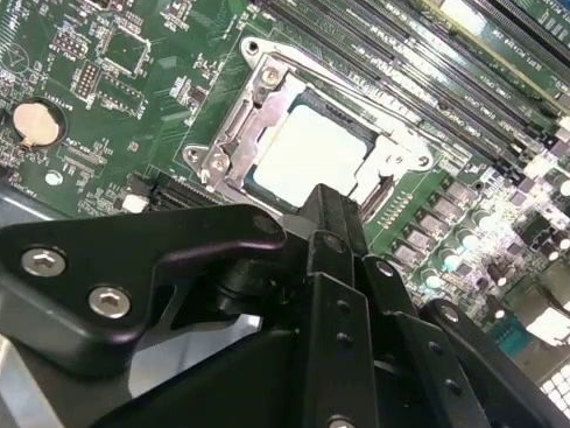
the spot at pixel (90, 269) camera distance:
74 millimetres
depth to the spot at pixel (511, 334):
258 millimetres
depth at the spot at pixel (457, 261):
237 millimetres
